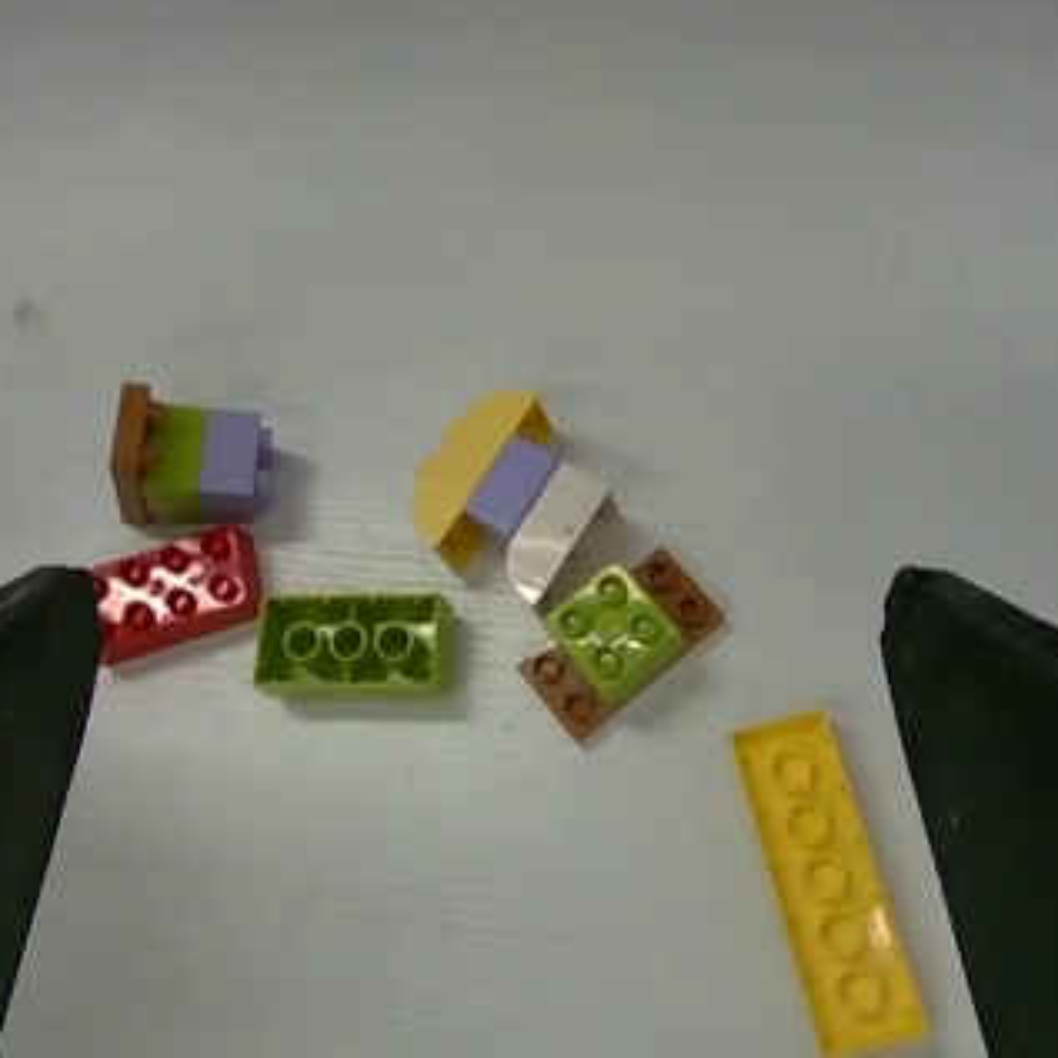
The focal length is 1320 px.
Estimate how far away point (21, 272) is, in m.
0.56
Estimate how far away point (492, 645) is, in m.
0.45
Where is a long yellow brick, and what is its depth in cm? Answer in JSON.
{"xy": [826, 886], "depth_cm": 38.6}
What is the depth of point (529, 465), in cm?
43.5
